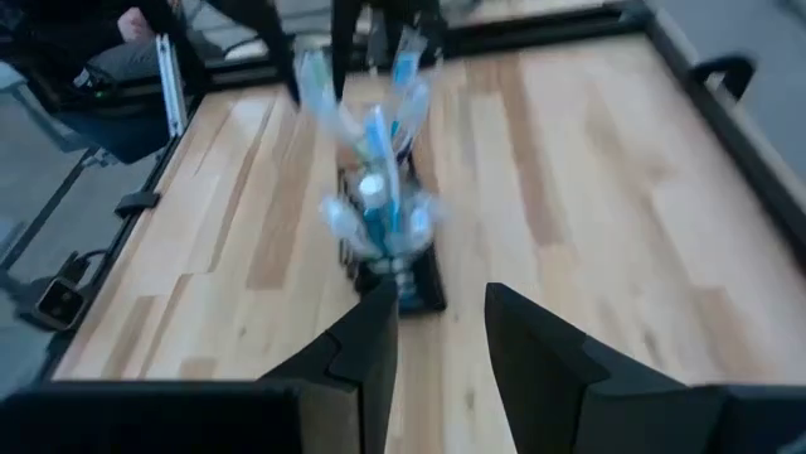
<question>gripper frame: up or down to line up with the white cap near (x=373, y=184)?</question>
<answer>down</answer>
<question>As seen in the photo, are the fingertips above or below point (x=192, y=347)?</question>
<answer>above</answer>
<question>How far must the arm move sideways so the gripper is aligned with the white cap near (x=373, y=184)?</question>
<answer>3.3 centimetres left</answer>
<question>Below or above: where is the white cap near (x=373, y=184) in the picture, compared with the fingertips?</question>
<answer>above</answer>
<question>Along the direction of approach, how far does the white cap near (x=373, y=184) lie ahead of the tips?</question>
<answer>20.3 centimetres</answer>
